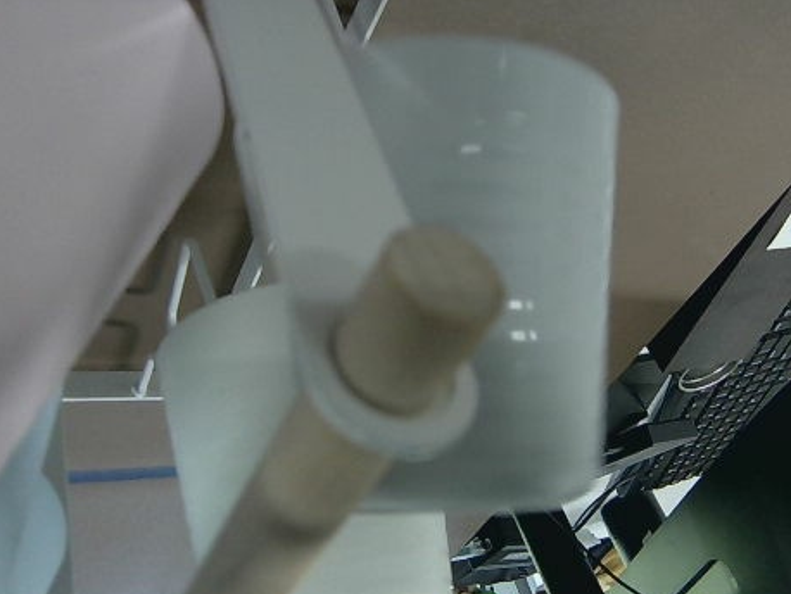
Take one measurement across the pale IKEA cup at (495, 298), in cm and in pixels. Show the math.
Real size ≈ 8.3 cm
Edges: (480, 39), (508, 506)
Size in the image = √((508 − 480)² + (506 − 39)²) = 468 px
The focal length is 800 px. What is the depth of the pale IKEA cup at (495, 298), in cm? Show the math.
Distance from the camera = focal length × real size / size in the image = 800 × 8.3 / 468 = 14.2 cm
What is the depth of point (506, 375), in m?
0.14
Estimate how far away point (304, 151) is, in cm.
10.2
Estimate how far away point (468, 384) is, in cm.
8.6
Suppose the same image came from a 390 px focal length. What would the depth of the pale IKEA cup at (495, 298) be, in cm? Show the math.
Distance from the camera = focal length × real size / size in the image = 390 × 8.3 / 468 = 6.9 cm
